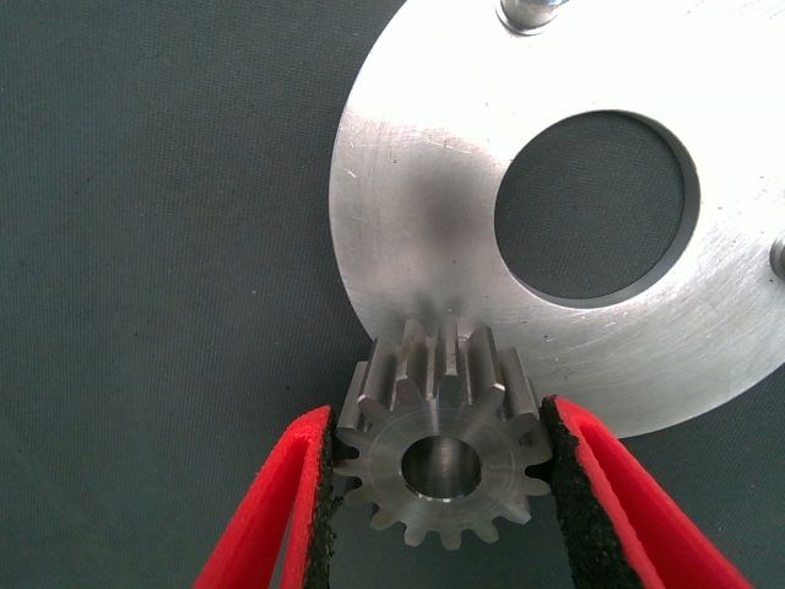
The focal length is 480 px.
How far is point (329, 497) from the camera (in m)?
0.082
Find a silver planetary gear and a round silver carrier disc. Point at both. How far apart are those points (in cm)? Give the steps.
Silver planetary gear: pixel (439, 417), depth ≈ 8.6 cm
Round silver carrier disc: pixel (454, 91), depth ≈ 11.1 cm
Difference across the image ≈ 7.1 cm
Depth difference = 11.1 - 8.6 = 2.5 cm
Distance = √(difference across the image² + depth difference²) = √(7.1² + 2.5²) = 7.5 cm
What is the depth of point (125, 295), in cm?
14.6
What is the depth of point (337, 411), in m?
0.153
